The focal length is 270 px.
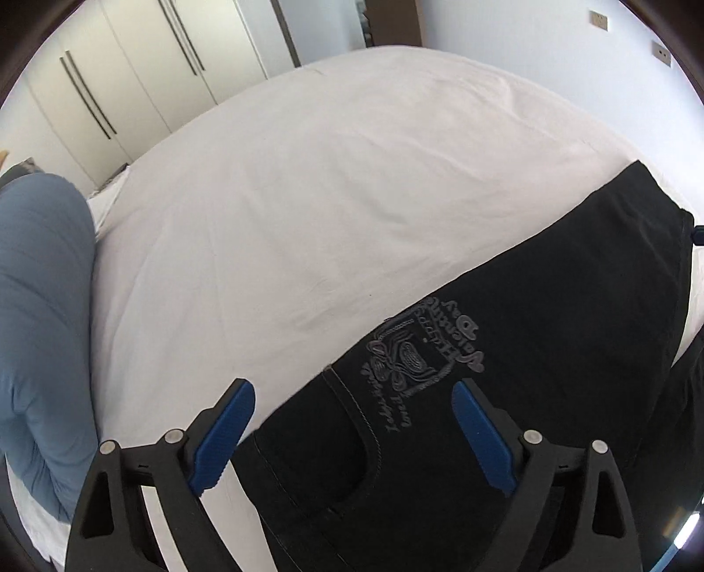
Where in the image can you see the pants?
(549, 317)

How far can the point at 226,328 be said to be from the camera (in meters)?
0.252

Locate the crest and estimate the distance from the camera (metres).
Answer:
(422,352), 0.178 metres

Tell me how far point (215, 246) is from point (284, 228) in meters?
0.101

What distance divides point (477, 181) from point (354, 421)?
289 mm

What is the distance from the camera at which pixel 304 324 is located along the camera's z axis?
9.31 inches

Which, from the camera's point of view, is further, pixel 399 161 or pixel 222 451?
pixel 399 161

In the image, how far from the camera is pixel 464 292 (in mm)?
194

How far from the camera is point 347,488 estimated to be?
14.2cm

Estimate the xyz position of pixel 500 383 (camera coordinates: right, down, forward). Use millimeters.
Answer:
(102, 54, 160)

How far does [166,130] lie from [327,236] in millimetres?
2169

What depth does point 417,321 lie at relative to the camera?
7.41 inches

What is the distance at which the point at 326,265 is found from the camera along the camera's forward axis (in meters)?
0.261

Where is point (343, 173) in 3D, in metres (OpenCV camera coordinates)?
(-0.012, -0.174, 0.324)

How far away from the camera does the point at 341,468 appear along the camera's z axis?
149 millimetres

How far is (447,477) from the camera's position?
0.449ft

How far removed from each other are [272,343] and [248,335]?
28 mm

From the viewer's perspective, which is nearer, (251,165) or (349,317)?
(349,317)

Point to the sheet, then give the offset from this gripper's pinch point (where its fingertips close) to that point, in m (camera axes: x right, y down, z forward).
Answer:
[330,198], offset (-0.026, -0.164, 0.175)

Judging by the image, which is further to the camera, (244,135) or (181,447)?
(244,135)
